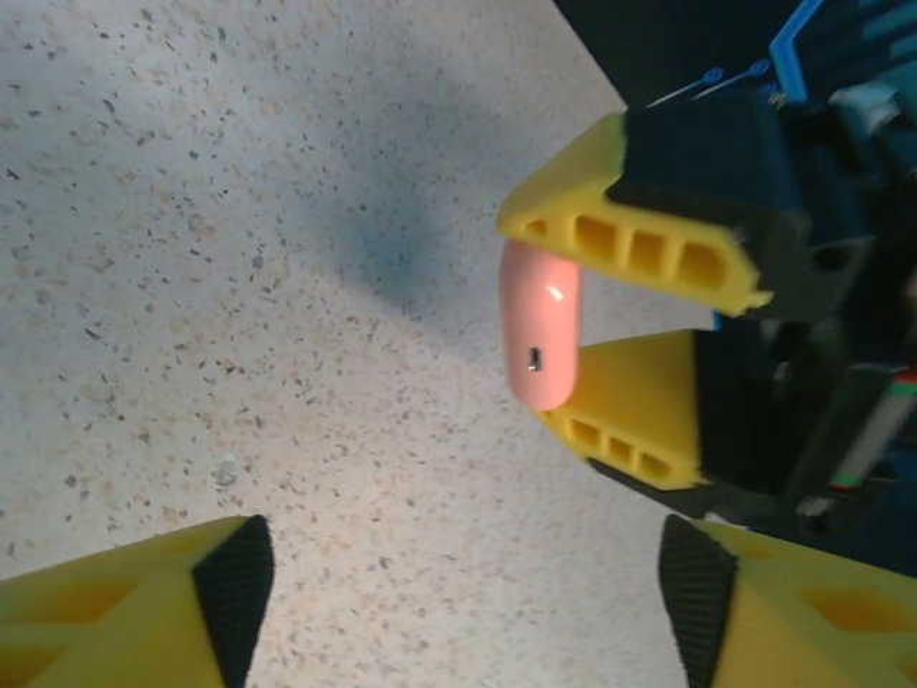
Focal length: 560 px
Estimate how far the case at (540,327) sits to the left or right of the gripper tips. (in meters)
0.019 m to the right
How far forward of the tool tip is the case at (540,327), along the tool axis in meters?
0.066 m
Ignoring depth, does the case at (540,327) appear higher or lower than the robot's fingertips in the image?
higher
